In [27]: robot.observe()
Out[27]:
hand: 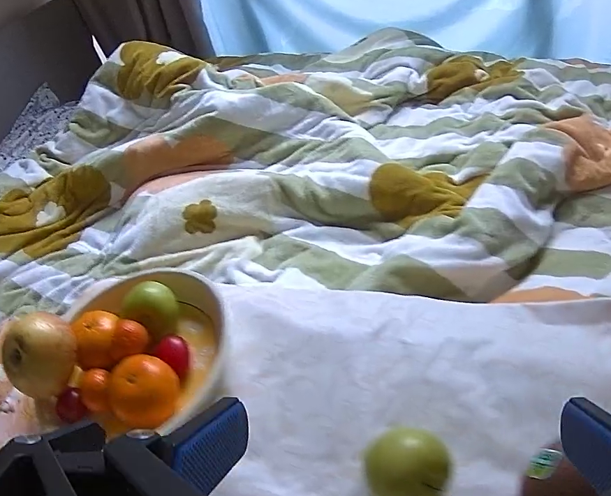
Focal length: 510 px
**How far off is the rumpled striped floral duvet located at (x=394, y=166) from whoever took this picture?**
Approximately 31.3 in

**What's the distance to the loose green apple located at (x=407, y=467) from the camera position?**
Approximately 10.7 in

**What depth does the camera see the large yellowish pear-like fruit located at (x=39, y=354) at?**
Approximately 14.3 in

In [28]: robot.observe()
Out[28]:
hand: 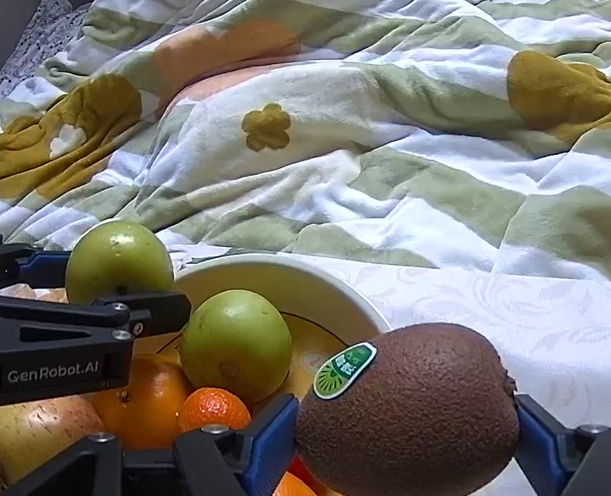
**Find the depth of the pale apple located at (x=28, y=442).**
Approximately 6.9 in

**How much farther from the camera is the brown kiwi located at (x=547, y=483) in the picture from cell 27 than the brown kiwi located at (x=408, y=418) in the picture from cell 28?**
5.5 in

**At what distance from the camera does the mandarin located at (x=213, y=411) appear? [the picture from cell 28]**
Approximately 7.9 in

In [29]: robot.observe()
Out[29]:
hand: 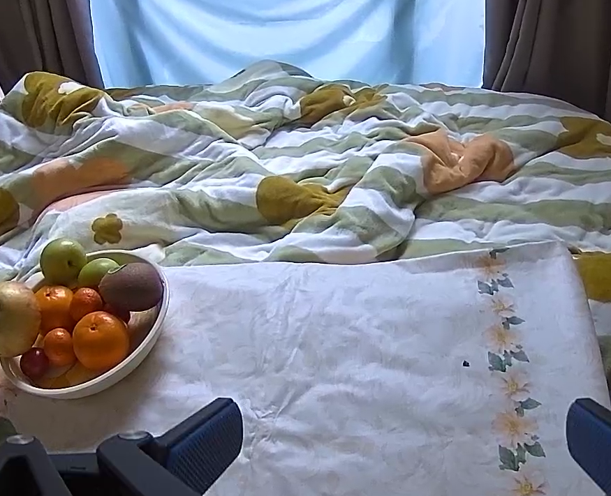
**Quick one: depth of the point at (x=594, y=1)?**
Approximately 45.6 in

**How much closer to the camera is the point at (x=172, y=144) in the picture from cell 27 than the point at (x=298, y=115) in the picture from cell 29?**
9.6 in

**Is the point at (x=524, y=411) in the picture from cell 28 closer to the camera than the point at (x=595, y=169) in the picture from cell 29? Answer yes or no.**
Yes

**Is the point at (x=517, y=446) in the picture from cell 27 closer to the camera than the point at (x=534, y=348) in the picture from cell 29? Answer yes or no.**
Yes

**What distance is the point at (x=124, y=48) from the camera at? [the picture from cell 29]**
Approximately 64.9 in

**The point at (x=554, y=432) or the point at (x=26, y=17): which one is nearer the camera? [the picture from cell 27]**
The point at (x=554, y=432)

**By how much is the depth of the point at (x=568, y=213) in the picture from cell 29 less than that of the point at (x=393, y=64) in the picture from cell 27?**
11.2 in

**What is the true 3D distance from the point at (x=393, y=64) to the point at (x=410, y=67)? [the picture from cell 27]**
Approximately 1.6 in

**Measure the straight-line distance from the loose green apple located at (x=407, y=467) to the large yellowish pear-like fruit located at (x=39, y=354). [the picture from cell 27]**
Approximately 11.2 in

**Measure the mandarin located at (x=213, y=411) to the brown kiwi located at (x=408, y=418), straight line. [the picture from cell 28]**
Approximately 4.5 in

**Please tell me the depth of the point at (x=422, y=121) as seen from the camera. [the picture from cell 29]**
Approximately 43.7 in

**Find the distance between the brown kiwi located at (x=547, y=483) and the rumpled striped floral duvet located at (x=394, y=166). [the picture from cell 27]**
Approximately 24.0 in

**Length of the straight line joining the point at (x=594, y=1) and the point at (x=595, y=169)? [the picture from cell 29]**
Approximately 23.8 in

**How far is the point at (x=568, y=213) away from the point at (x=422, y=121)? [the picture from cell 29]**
Approximately 15.9 in

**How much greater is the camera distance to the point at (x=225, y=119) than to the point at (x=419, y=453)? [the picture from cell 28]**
Approximately 21.6 in

